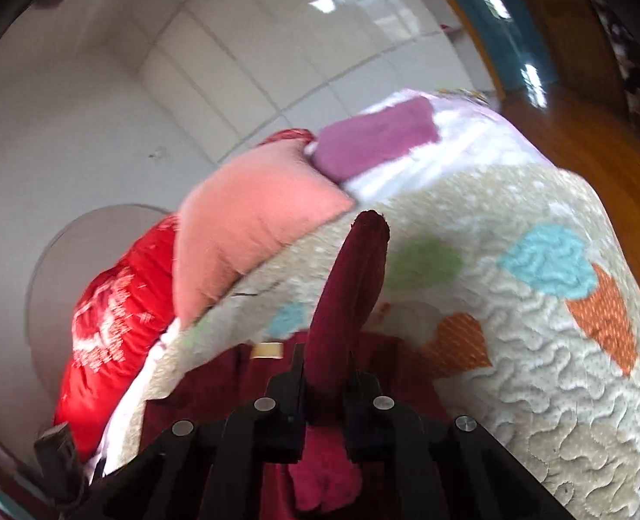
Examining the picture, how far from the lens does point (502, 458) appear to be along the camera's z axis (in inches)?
1.75

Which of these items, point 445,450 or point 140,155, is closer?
point 445,450

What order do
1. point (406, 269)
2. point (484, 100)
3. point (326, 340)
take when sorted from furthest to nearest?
point (484, 100) > point (406, 269) > point (326, 340)

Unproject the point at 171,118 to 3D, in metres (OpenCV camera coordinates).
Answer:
(-1.290, -1.286, 1.856)

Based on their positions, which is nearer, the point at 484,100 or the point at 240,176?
the point at 240,176

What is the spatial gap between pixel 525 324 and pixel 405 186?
0.292 meters

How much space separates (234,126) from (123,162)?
0.907 meters

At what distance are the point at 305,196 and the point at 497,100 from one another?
2.207 meters

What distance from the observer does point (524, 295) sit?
16.4 cm

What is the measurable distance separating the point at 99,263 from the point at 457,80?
2.484 m

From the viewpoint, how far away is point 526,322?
150 millimetres

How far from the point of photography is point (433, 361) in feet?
0.586

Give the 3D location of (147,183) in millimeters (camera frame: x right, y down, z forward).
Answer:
(-1248, -591, 1604)

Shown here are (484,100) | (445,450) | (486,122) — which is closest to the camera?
(445,450)

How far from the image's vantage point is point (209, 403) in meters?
0.283

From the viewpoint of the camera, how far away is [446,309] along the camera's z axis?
0.204m

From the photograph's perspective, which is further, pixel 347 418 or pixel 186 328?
pixel 186 328

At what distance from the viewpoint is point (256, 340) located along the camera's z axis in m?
0.339

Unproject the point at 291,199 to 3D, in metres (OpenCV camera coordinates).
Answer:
(-0.045, -0.098, 0.424)

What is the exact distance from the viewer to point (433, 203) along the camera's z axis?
1.040ft

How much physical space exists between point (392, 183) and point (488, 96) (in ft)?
6.672

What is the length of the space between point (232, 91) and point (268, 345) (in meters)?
2.017

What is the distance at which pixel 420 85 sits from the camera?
1.359 metres
